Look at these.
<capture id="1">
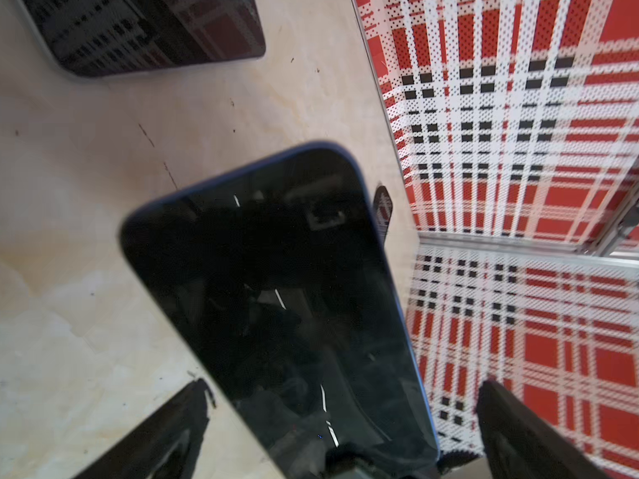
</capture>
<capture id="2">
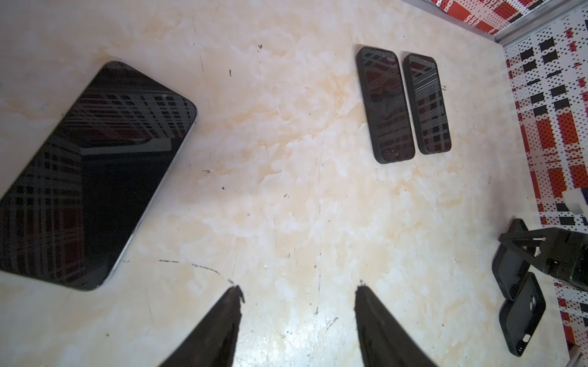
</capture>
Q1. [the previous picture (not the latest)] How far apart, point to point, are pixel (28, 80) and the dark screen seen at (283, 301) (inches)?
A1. About 6.0 in

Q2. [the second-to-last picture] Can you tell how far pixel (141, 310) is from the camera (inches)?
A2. About 7.3 in

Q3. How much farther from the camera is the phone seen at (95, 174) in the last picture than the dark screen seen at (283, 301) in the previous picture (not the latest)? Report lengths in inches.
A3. 2.2 in

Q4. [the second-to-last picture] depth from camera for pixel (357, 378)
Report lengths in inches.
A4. About 4.0 in

